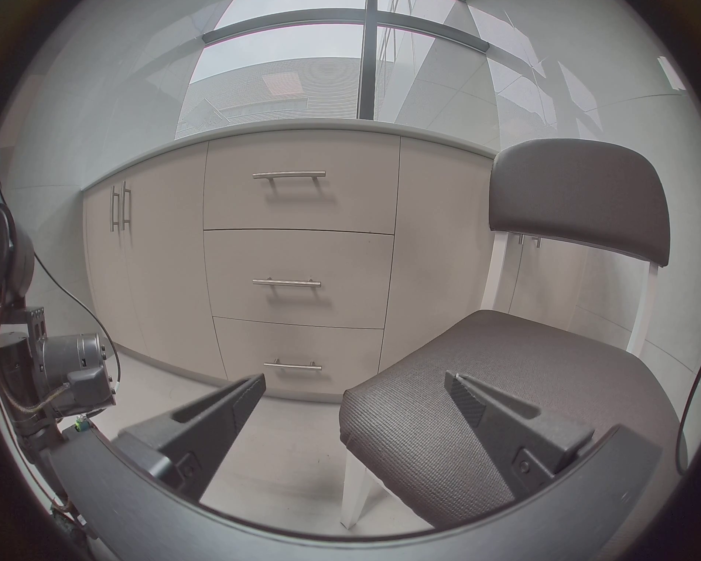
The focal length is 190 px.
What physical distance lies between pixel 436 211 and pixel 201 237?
1.815 feet

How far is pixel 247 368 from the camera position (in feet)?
1.578

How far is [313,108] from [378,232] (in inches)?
33.31

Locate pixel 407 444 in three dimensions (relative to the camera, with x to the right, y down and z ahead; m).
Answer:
(0.032, 0.092, 0.085)

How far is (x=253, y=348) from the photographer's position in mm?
464

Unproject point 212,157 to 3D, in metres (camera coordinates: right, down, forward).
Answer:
(-0.324, -0.287, 0.337)

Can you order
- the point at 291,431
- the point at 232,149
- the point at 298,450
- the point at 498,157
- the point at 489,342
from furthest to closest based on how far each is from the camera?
the point at 291,431, the point at 298,450, the point at 232,149, the point at 498,157, the point at 489,342

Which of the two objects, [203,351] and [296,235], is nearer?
[296,235]

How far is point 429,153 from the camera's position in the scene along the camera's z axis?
352mm

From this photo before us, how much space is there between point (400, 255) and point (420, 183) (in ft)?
0.538

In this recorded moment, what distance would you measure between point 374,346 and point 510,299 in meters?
0.413

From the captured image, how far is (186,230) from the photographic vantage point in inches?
14.88

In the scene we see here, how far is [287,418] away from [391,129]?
818 mm

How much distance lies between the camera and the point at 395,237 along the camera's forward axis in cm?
40.0

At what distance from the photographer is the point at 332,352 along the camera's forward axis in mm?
470

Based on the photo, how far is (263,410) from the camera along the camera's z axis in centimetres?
51.9

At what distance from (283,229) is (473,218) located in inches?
17.09

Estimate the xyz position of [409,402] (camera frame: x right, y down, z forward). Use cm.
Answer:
(4.0, 8.2, 11.3)

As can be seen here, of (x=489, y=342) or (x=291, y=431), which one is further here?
(x=291, y=431)

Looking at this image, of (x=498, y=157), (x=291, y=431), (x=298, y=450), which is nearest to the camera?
(x=498, y=157)

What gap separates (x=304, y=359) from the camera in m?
0.474

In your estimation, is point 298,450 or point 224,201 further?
point 298,450

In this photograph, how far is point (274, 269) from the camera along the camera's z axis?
0.410 metres
